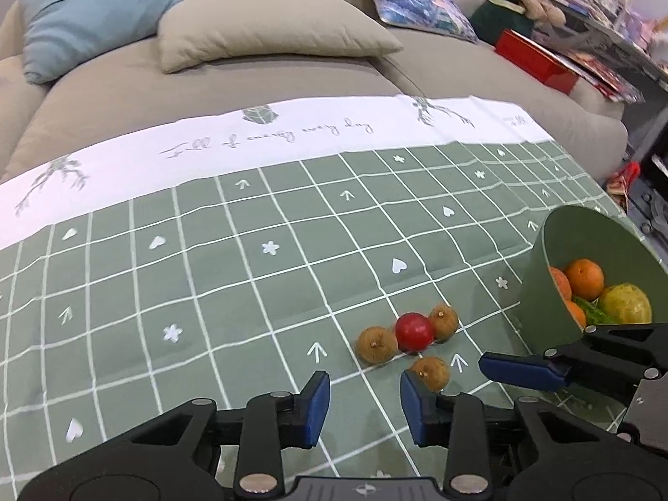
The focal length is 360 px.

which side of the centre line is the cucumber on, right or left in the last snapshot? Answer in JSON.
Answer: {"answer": "right"}
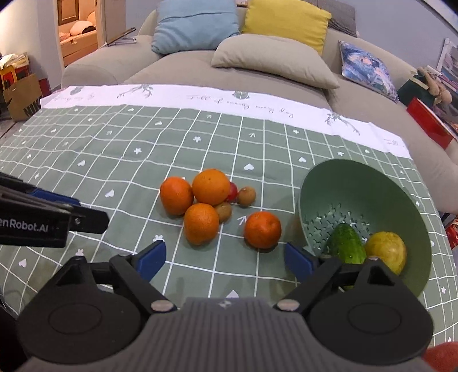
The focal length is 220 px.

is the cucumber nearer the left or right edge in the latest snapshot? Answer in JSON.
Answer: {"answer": "right"}
